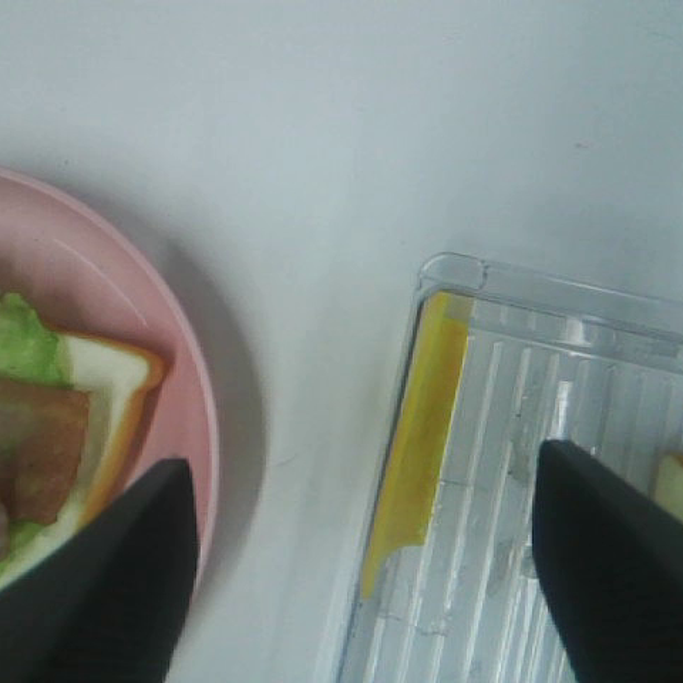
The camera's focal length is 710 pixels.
the plate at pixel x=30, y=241 horizontal side vs hand ... Left
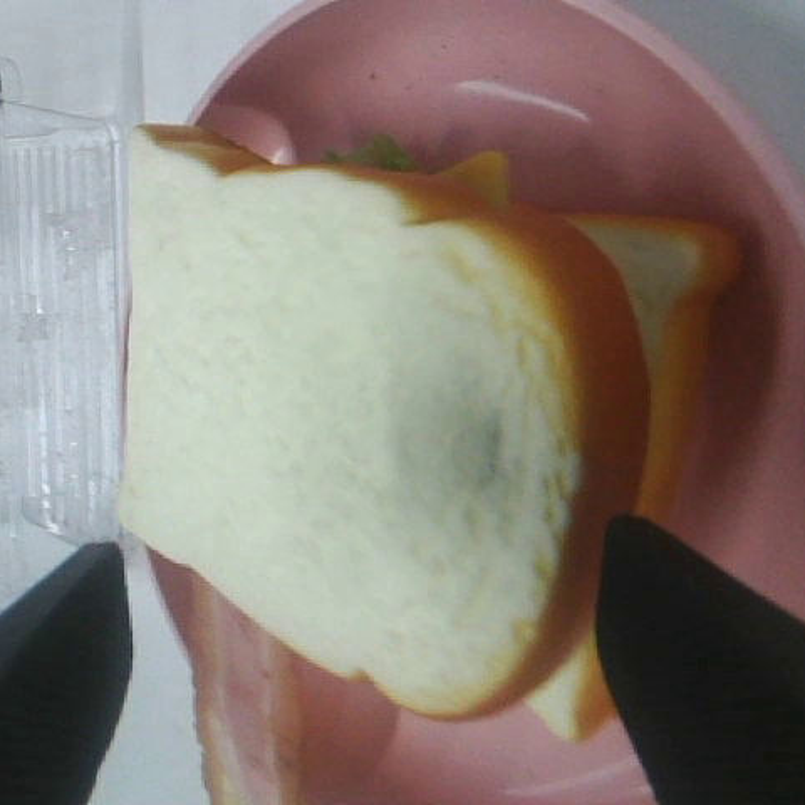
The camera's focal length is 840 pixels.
the plate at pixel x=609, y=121 horizontal side vs hand ... Right
